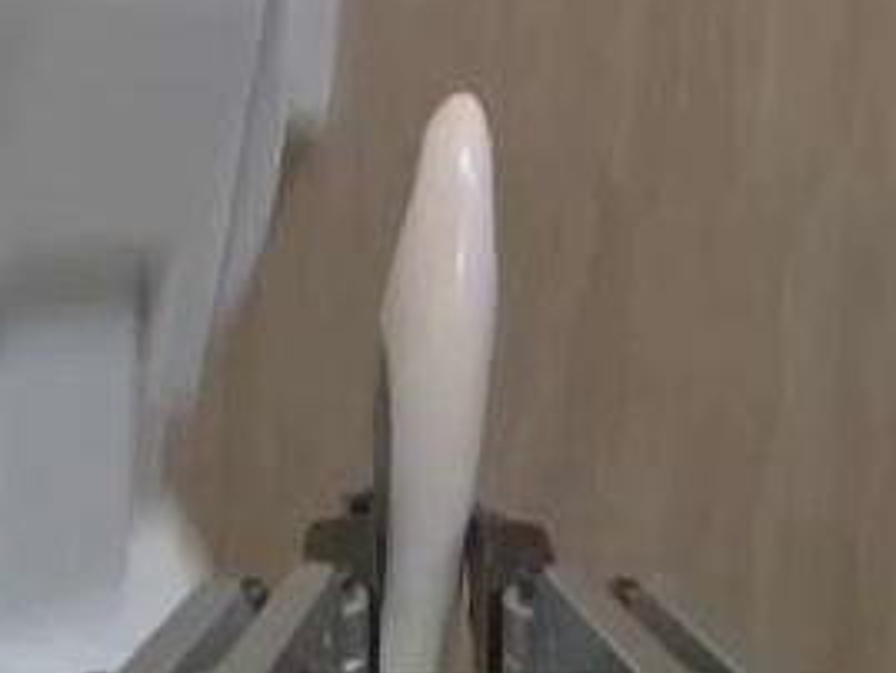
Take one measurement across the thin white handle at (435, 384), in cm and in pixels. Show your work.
True span ~ 1.9 cm
Opposite edges: (387, 384), (487, 385)
Span in pixels = sqrt((487 - 387)**2 + (385 - 384)**2) = 100 px
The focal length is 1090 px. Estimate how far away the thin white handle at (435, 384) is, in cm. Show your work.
Depth = focal length * true span / span in pixels = 1090 * 1.9 / 100 = 20.7 cm
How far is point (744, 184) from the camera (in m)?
0.554
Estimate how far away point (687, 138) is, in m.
0.574
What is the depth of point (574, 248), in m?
0.613
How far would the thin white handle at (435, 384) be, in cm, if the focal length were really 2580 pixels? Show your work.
Depth = focal length * true span / span in pixels = 2580 * 1.9 / 100 = 49.0 cm
